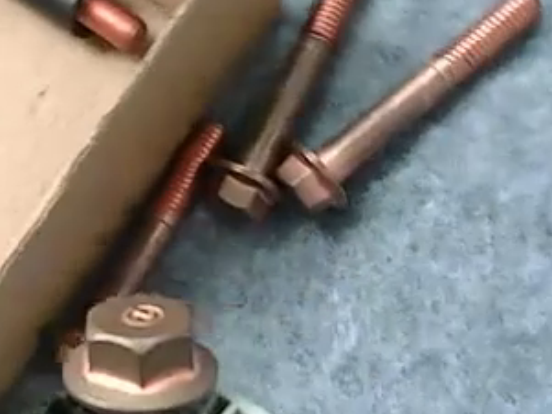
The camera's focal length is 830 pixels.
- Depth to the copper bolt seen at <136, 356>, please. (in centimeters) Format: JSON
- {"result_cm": 10.8}
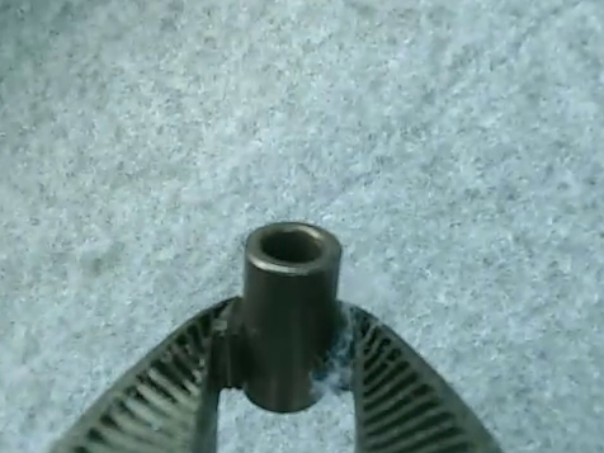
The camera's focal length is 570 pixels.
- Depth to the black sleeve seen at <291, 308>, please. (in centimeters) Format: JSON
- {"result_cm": 10.6}
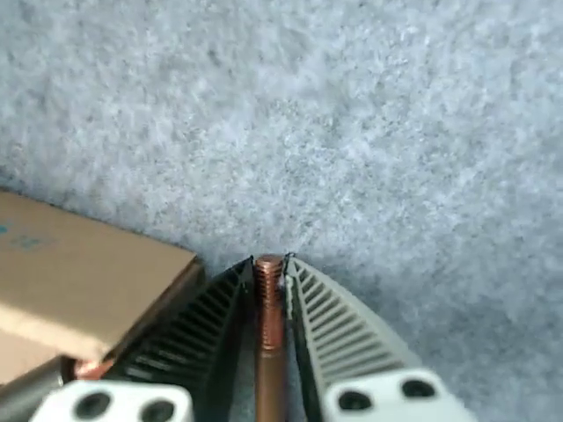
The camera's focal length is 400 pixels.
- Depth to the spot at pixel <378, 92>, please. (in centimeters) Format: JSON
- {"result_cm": 10.7}
